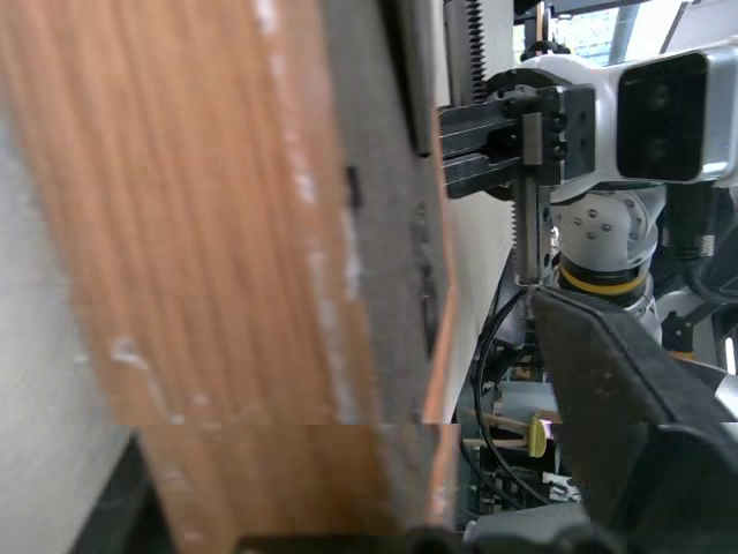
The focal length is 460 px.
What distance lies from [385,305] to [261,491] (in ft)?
0.10

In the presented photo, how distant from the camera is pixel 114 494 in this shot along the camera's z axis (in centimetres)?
6.4

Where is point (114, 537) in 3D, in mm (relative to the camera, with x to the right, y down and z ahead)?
(-35, 36, 62)

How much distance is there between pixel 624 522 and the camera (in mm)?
73

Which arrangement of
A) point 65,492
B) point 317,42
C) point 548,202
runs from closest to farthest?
point 317,42
point 65,492
point 548,202

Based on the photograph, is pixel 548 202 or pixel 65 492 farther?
pixel 548 202

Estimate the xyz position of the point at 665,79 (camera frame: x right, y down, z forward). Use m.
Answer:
(0.108, -0.073, 0.164)

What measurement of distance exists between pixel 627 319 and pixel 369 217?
0.05 metres

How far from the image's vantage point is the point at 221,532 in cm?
6.6

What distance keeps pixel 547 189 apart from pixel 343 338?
146mm

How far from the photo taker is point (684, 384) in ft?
0.23

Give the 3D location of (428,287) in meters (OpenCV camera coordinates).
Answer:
(0.012, 0.002, 0.091)

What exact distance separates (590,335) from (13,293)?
90mm

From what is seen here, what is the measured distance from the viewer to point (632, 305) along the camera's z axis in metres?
0.30

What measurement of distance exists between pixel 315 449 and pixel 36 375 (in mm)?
44

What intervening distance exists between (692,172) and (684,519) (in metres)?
0.14

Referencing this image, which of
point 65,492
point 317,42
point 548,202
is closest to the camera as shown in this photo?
point 317,42

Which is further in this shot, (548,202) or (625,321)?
(548,202)

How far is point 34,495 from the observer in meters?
0.07

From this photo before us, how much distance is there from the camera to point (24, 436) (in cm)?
6.7

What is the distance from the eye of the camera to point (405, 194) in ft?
0.28

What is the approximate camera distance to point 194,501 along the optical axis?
0.214 feet

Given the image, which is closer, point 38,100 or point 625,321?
point 38,100
